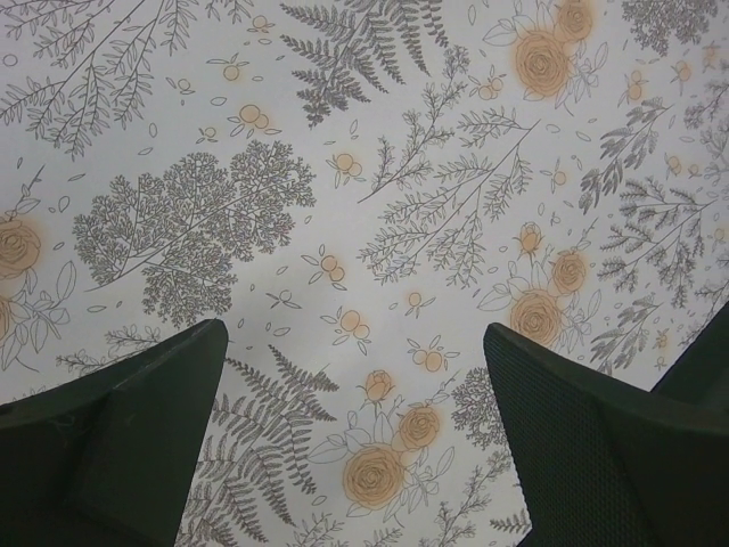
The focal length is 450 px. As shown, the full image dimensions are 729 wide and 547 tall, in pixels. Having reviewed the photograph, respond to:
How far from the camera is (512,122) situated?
0.291m

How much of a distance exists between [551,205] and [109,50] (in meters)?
0.280

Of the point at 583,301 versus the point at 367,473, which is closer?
the point at 367,473

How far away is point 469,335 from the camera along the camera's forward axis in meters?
0.289

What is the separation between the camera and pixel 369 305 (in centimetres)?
27.2

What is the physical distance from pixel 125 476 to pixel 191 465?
0.037 meters

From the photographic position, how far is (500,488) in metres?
0.299

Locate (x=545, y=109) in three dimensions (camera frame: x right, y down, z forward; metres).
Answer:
(0.127, -0.112, 0.297)

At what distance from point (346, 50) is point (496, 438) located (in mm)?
263

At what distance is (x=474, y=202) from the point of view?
287 millimetres

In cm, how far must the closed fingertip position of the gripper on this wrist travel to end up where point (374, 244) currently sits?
12.8

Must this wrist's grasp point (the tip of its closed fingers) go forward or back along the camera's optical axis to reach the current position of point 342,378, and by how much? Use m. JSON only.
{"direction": "forward", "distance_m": 0.120}

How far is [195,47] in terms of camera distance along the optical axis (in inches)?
9.55

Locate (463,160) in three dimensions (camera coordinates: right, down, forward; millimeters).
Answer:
(68, -75, 284)

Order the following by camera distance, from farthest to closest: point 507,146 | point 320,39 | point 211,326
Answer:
point 507,146, point 320,39, point 211,326

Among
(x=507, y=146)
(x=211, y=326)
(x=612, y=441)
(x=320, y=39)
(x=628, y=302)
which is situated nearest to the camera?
(x=612, y=441)

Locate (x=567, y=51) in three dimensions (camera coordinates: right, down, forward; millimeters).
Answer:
(144, -153, 300)

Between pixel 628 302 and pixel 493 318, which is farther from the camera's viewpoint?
pixel 628 302

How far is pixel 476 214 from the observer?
28.7 cm

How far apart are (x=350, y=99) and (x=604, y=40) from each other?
0.191 meters

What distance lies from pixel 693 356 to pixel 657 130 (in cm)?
17.1

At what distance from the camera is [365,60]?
266 millimetres

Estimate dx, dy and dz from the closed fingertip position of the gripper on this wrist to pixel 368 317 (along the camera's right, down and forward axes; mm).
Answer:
(9, 6, 122)

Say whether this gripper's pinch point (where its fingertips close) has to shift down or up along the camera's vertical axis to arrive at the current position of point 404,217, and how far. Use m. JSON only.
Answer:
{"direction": "up", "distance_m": 0.055}

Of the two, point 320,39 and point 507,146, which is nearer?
point 320,39

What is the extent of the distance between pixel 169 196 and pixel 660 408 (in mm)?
236

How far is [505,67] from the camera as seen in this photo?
0.947ft
